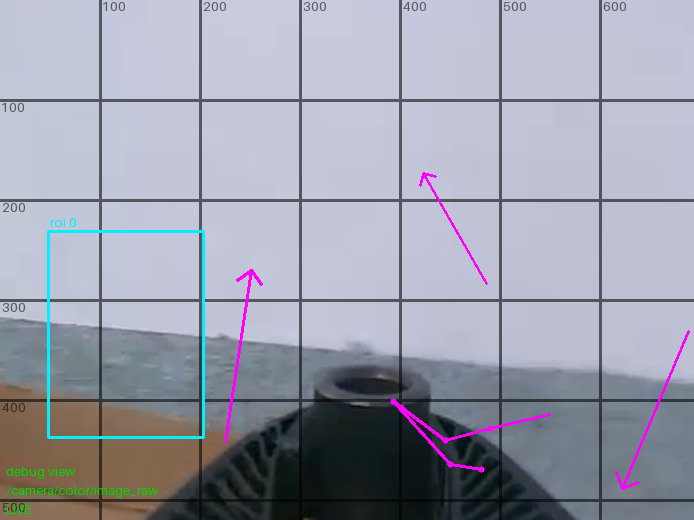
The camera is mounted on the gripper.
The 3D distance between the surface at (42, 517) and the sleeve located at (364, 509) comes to 18.3 centimetres.
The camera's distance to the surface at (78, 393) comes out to 33.1 centimetres.
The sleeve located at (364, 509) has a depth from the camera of 11.0 centimetres.
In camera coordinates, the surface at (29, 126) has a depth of 35.5 centimetres.
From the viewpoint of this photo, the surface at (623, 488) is 27.9 centimetres away.
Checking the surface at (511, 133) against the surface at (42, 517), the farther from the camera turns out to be the surface at (511, 133).
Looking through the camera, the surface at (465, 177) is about 34.3 centimetres away.
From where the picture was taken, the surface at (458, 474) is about 10.2 centimetres away.
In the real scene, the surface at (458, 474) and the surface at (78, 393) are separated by 26.7 centimetres, point to point.
